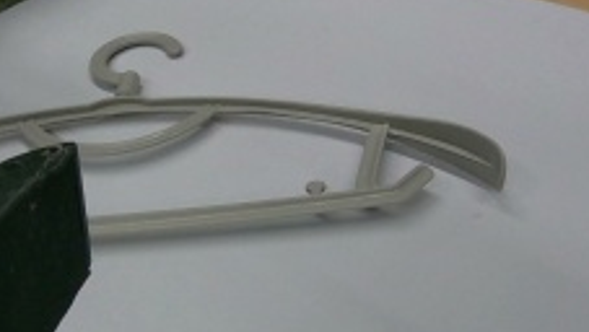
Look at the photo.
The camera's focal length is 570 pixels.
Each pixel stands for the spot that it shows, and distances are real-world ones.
[request] Checking: how far is the point at 89,203 from the point at 385,156?
[reply] about 16.1 cm
[request] The point at 476,68 and the point at 348,289: which one is nearer to the camera?
[reply] the point at 348,289
[request] Say whether the point at 89,203 sits closer to the lens than the point at 390,302 does.
[reply] no
